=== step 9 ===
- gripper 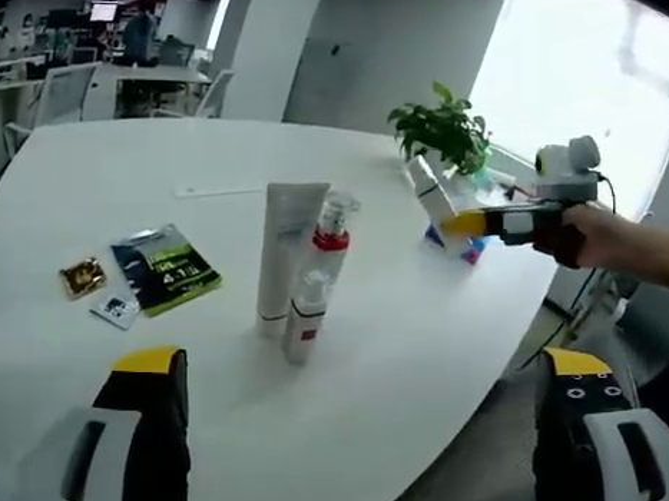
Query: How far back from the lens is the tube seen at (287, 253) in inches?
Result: 10.8
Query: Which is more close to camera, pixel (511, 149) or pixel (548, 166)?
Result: pixel (548, 166)
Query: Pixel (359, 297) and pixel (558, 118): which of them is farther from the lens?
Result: pixel (558, 118)
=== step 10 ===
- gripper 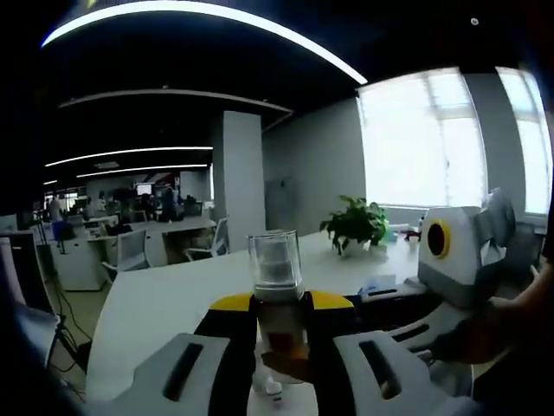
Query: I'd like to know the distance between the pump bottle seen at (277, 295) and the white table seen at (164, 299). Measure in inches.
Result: 30.0
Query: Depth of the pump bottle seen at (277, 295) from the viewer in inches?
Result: 3.7
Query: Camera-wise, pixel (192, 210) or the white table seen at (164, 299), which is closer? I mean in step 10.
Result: white table seen at (164, 299)
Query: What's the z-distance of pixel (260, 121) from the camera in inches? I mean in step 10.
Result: 122.7
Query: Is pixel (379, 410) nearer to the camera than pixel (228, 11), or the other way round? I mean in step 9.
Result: pixel (379, 410)
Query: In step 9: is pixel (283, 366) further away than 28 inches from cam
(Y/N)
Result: N
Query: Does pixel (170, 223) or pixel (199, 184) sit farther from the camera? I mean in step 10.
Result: pixel (199, 184)
